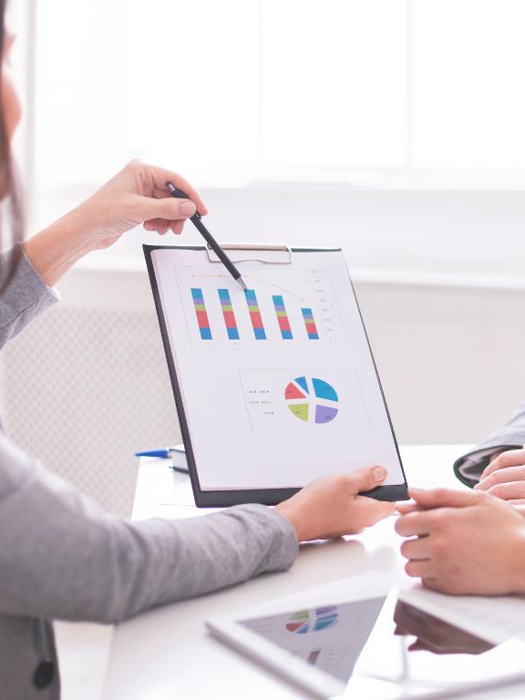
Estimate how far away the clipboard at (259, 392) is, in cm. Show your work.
Edge pixels: (143, 248), (406, 498)
Real span across the view ≈ 37.3 cm
Apparent span = √((406 - 143)² + (498 - 248)²) = 363 px
Focal length ≈ 1830 px
Distance = focal length · real span / apparent span = 1830 · 37.3 / 363 = 188.0 cm
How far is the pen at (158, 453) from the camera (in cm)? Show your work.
Edge pixels: (135, 452), (174, 452)
Real span across the view ≈ 4.4 cm
Apparent span = 174 - 135 = 39 px
Distance = focal length · real span / apparent span = 1830 · 4.4 / 39 = 206.5 cm
